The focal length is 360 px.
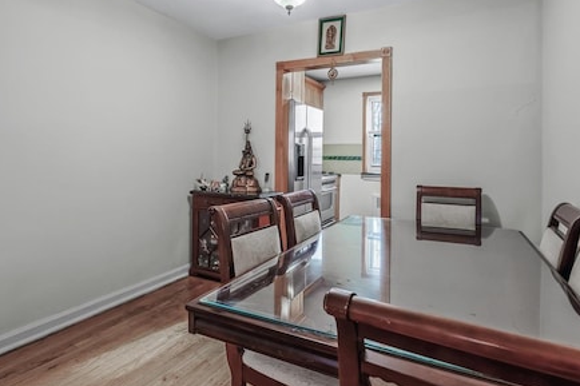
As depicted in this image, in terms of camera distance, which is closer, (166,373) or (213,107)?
(166,373)

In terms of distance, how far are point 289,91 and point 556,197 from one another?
8.11 feet

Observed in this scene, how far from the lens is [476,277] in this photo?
1543 millimetres

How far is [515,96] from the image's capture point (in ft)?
9.09

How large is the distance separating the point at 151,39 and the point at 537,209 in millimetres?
3425

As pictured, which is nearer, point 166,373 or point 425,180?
point 166,373

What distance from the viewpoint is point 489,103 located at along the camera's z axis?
2.84m

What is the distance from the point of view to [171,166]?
342 cm

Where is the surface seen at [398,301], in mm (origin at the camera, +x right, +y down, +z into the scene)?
(361, 357, 1273)

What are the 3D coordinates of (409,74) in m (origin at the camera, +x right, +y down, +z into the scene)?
(1.02, -1.03, 3.08)

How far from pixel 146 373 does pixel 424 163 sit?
8.22ft

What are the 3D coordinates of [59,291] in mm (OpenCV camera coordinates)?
(-1632, 689, 2544)

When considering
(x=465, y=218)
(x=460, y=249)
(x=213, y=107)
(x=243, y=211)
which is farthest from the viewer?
(x=213, y=107)

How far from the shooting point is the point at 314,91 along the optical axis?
5.39 m

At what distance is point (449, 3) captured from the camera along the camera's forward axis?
2.89 m

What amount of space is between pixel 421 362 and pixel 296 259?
1.12 m

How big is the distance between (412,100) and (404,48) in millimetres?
459

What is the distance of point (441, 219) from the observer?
2680 millimetres

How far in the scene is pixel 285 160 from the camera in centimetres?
372

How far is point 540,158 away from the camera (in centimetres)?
275

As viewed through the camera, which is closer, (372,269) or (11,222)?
(372,269)

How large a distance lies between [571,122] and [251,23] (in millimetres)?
2701

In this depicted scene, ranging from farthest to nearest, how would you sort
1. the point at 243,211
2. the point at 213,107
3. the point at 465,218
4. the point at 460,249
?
the point at 213,107, the point at 465,218, the point at 460,249, the point at 243,211
